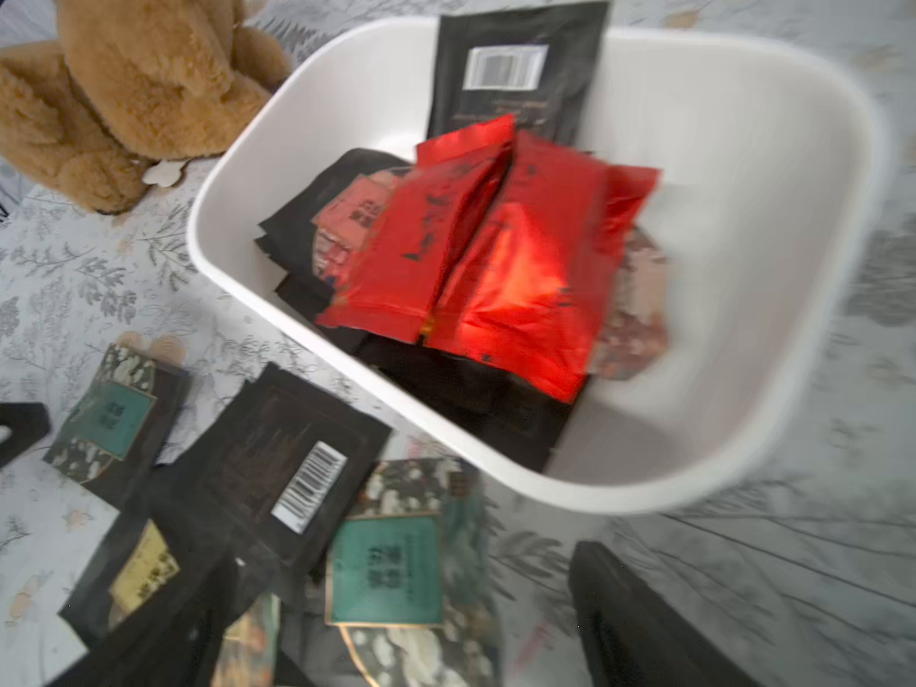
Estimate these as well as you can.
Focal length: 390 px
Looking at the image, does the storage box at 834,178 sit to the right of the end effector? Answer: yes
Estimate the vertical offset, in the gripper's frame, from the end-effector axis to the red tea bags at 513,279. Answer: up 49 millimeters
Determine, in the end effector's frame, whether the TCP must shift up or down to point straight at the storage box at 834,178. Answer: up
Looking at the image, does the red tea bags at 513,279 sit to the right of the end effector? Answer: yes
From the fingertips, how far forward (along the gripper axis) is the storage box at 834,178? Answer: roughly 59 millimeters
